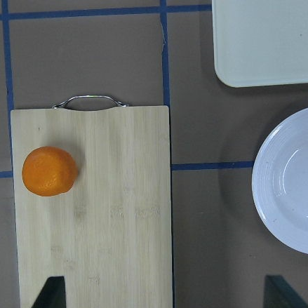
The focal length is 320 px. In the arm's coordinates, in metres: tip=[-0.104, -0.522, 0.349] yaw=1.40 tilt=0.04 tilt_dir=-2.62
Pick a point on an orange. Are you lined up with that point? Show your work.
Orange: pixel (50, 171)
Where the gripper would land: (149, 190)
Gap right in the image ≈ -0.137 m
Gap up in the image ≈ 0.035 m
Image right, in the arm's axes = (cos(yaw), sin(yaw)) = (cos(1.40), sin(1.40)) = (0.170, 0.985)
Image up, in the arm's axes = (-sin(yaw), cos(yaw)) = (-0.985, 0.170)
Move = gap right × image right + gap up × image up = -0.137 × (0.170, 0.985) + 0.035 × (-0.985, 0.170) = (-0.058, -0.129) m
Goal = tip + move = (-0.104, -0.522) + (-0.058, -0.129) = (-0.162, -0.651) m
Length of the move = √((-0.058)² + (-0.129)²) = 0.141 m
Lined up (within 0.02 m)? 0.141 ≥ 0.02, so no
